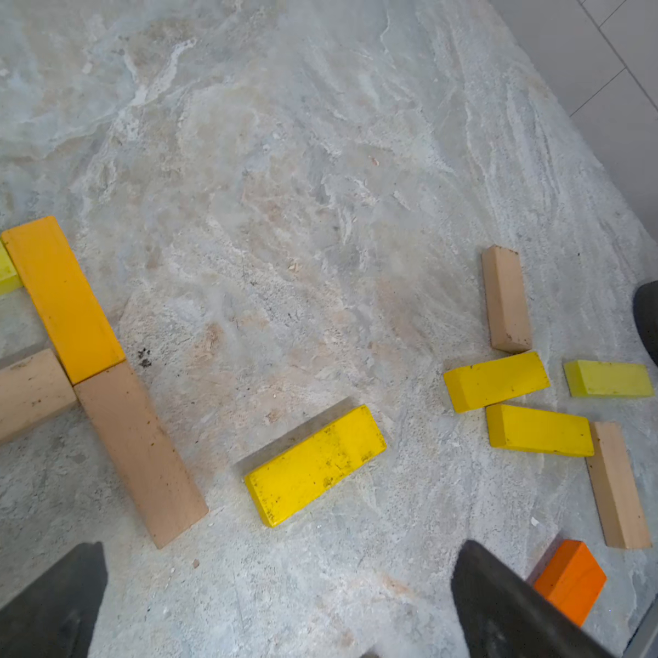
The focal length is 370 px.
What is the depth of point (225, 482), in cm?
21.1
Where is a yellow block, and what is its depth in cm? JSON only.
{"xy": [291, 481], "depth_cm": 20.9}
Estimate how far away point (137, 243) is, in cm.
23.4
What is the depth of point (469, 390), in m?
0.269
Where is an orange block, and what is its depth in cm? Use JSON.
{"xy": [573, 579], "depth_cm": 25.0}
